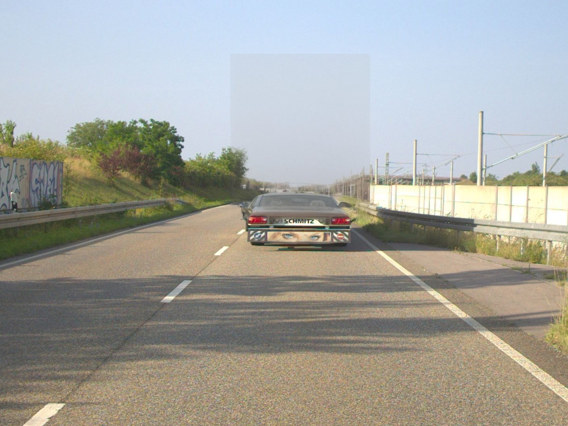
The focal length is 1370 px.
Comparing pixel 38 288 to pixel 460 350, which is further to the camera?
pixel 38 288

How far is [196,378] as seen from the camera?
1049 centimetres

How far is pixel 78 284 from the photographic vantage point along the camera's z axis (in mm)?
19597

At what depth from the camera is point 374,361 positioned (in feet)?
37.9

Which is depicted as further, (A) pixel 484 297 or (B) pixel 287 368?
(A) pixel 484 297

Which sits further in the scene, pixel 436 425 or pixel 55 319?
pixel 55 319

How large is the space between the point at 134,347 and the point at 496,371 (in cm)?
332

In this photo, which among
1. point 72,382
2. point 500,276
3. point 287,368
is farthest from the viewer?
point 500,276

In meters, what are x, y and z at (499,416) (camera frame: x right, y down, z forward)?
(1.40, 1.31, 8.95)

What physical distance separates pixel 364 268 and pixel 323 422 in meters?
14.7

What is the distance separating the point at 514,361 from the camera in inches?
455

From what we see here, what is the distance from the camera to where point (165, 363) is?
11.3 metres

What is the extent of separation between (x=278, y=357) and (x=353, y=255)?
15.9 metres

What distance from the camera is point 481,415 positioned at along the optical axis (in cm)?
887

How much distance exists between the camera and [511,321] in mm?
14780

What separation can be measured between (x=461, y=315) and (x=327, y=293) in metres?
3.04

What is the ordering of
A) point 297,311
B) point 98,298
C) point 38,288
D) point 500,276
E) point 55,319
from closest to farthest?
point 55,319 < point 297,311 < point 98,298 < point 38,288 < point 500,276

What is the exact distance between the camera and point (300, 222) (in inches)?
1442

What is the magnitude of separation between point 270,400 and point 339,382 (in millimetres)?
935

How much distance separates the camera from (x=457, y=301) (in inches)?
675

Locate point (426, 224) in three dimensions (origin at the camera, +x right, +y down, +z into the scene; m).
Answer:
(4.19, 0.32, 40.35)

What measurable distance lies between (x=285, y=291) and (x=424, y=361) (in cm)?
699

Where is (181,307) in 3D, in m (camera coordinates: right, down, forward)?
(-1.19, 1.09, 16.04)
